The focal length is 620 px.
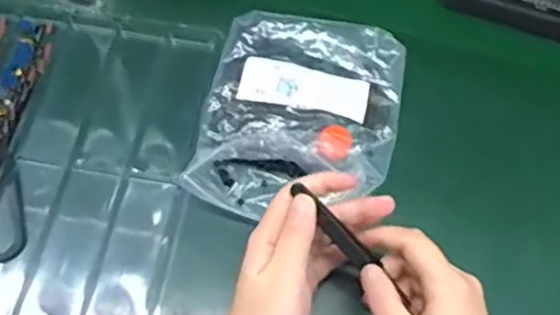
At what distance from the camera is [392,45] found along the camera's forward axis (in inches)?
19.57

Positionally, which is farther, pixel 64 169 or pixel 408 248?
pixel 64 169

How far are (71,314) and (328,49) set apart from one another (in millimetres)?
271

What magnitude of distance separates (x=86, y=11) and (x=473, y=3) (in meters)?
0.329

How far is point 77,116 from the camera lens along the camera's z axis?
0.474 m

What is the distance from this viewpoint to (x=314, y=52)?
1.621 feet

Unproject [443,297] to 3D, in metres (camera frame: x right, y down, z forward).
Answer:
(0.094, 0.080, 0.356)

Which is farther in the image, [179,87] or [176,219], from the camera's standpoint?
[179,87]

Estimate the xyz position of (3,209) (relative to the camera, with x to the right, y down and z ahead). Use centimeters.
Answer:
(-19.5, 3.6, 44.1)

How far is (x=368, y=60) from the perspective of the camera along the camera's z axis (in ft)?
1.610

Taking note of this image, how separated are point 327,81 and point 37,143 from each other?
0.224 metres

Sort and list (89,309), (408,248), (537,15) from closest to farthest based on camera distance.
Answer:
(408,248) → (89,309) → (537,15)

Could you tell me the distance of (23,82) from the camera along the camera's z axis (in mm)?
490

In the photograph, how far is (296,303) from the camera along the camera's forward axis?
33.9cm

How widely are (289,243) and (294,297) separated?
0.098ft

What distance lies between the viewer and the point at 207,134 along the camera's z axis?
1.521ft

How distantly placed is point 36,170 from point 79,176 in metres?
0.032

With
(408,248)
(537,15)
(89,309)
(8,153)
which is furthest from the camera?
(537,15)

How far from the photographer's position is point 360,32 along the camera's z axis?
0.497 meters

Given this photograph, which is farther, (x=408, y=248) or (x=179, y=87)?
(x=179, y=87)

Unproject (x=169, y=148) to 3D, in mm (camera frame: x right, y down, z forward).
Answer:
(-82, -7, 460)

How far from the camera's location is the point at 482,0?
1.695 feet

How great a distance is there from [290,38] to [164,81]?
0.105m
